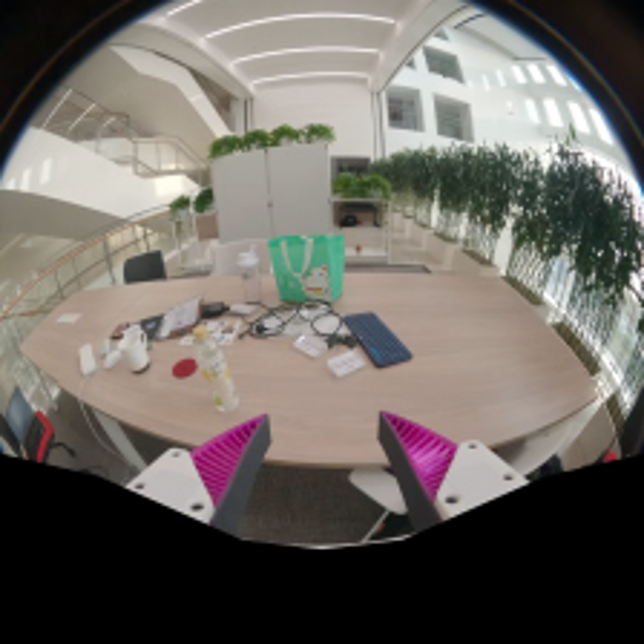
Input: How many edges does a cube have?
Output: Twelve edges
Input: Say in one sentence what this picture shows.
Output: It shows a robot gripper in front of a cluttered wooden table in a bright indoor space with plants.
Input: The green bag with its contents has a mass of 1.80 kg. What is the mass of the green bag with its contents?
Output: 1.80 kg
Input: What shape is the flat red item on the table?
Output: The flat red item is round, like a disc.
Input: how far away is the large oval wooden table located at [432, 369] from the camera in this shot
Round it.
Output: around 0.6 m
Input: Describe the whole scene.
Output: A wooden table stands in a bright, modern building with white walls and lots of greenery. On it are a green bag, a blue keyboard, bottles, tangled cables and other small items. Two gripper fingers with bright pink inner sides reach in from the bottom.
